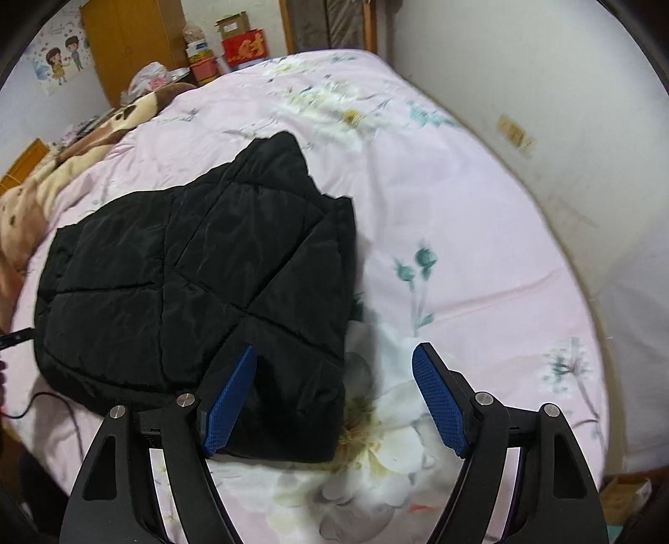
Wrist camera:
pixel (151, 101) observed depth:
69.1cm
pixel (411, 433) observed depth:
14.8cm
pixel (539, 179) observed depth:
70.9cm
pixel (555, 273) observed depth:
18.3cm
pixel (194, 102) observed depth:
65.3cm
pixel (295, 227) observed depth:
15.7cm
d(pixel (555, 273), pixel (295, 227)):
24.2cm
